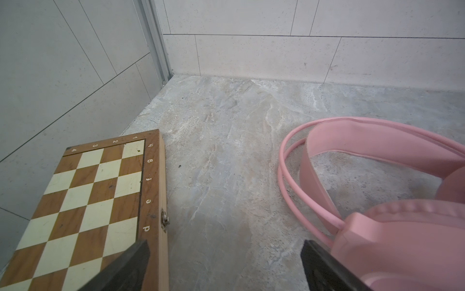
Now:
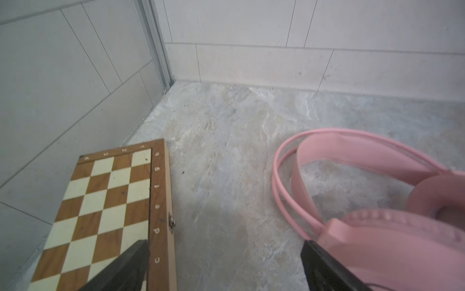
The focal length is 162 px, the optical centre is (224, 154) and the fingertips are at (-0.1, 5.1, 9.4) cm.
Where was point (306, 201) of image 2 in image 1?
[320, 194]
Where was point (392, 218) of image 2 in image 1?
[435, 210]
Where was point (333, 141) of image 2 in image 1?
[347, 130]
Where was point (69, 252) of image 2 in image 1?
[45, 252]
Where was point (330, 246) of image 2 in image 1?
[352, 246]
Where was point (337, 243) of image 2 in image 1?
[362, 242]
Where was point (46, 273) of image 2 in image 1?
[16, 277]
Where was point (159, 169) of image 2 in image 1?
[152, 161]
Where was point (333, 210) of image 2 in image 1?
[348, 207]
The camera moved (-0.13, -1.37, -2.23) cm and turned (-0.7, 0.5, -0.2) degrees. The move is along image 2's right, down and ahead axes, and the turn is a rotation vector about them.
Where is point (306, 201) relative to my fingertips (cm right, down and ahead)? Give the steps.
Match in image 1: (320, 194)
Lens distortion: small
With the camera's turn undone = (320, 194) rotated by (0.7, -0.5, 0.2) degrees = (318, 192)
Shift in x = 318 - 306 = 12 px
Pixels from centre = 318 - 224 = 94 px
Depth = (focal length * move right - pixels from centre * move ahead) / shift = (162 * (-0.13) - 94 * (-2.23)) / 12 = (-21.06 - (-209.62)) / 12 = 188.56 / 12 = 15.7 cm
Right of the camera ~ 7.9 cm
Down from the camera ~ 4.2 cm
Offset = (right, down, depth) - fingertips = (7.9, 4.2, 15.7) - (-0.1, 5.1, 9.4) = (8.0, -0.9, 6.3) cm
If I closed now, would that point be between the fingertips? no
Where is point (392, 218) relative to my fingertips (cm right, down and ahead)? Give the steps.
Match in image 1: (435, 210)
Lens distortion: small
With the camera's turn undone = (435, 210) rotated by (0.7, -0.5, 0.2) degrees = (430, 208)
Shift in x = 430 - 392 = 38 px
Pixels from centre = 430 - 224 = 206 px
Depth = (focal length * move right - pixels from centre * move ahead) / shift = (162 * (-0.13) - 206 * (-2.23)) / 38 = (-21.06 - (-459.38)) / 38 = 438.32 / 38 = 11.5 cm
Right of the camera ~ 12.0 cm
Down from the camera ~ 4.2 cm
Offset = (right, down, depth) - fingertips = (12.0, 4.2, 11.5) - (-0.1, 5.1, 9.4) = (12.1, -0.9, 2.1) cm
If I closed now, would that point be between the fingertips? no
